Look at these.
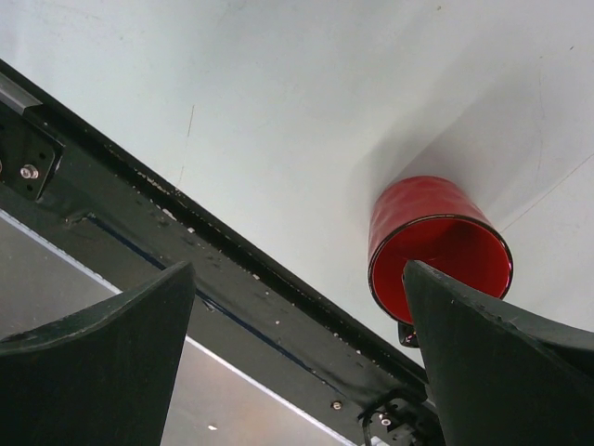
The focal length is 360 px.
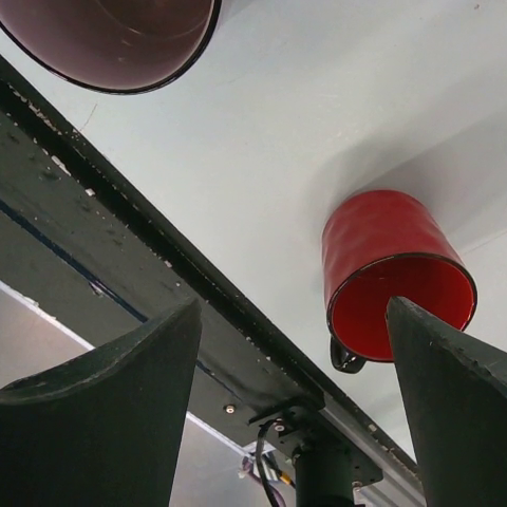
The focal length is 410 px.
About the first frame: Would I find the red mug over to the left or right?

right

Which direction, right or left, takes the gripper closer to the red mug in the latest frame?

right

